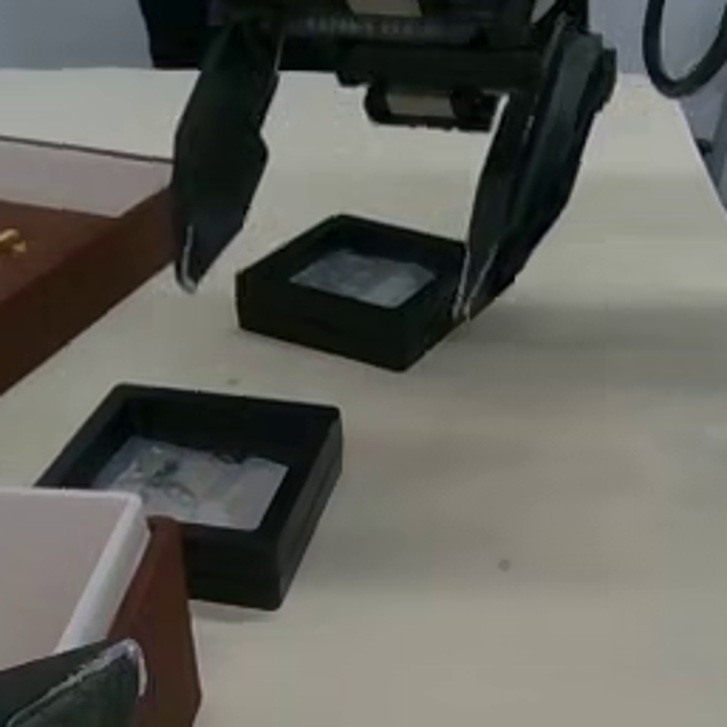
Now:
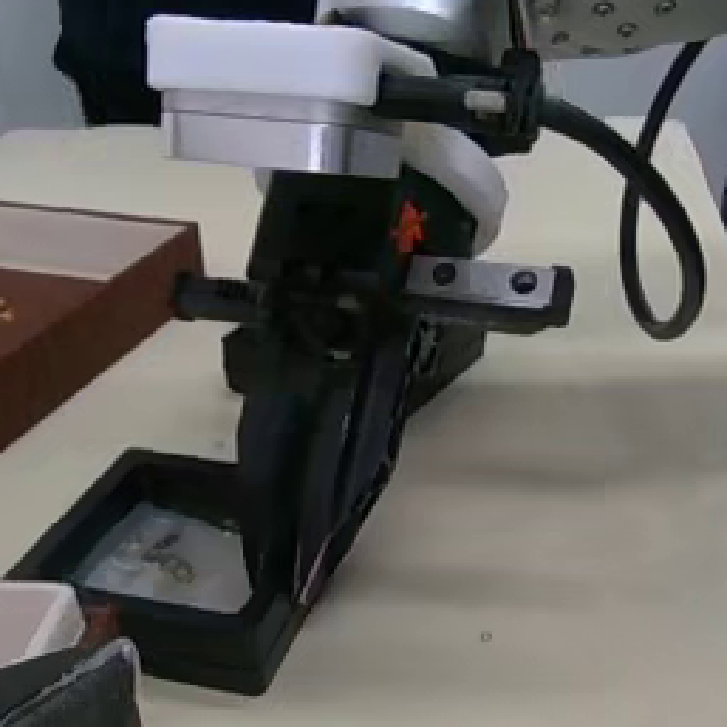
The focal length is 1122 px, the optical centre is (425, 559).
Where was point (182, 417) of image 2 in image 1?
[195, 353]
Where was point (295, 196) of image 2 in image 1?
moved
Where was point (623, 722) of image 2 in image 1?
[645, 641]
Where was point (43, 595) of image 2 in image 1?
[113, 502]
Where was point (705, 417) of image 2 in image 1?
[705, 363]
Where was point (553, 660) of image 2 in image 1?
[575, 584]
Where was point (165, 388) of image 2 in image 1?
[175, 325]
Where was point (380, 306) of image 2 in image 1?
moved
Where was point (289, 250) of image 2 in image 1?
moved
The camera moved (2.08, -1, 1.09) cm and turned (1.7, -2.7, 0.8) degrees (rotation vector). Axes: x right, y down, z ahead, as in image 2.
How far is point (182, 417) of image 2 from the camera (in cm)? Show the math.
In image 1: (195, 353)
Lens distortion: small
With the camera's turn undone = (195, 353) rotated by (-1.7, 2.7, -0.8) degrees = (248, 392)
Parallax in x = 248 - 182 = 66 px
Pixels from centre = 248 - 425 = -177 px
Depth = (focal length × move right - pixels from centre × move ahead) / parallax = (1122 × 2.08 - (-177) × 1.09) / 66 = (2333.76 - (-192.93)) / 66 = 2526.69 / 66 = 38.3 cm
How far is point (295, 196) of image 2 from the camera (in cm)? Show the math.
In image 1: it moved, so can't triangulate
Estimated depth ≈ 25.5 cm
